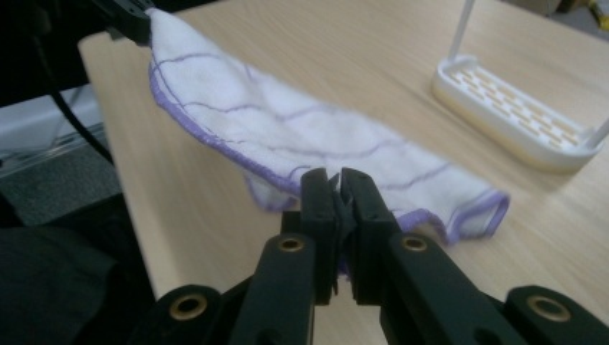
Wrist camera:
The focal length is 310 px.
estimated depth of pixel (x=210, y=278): 9 inches
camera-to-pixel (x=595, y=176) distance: 11 inches
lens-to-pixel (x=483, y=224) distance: 9 inches
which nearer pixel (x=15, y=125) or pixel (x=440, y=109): Pixel (x=440, y=109)
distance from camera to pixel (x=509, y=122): 11 inches
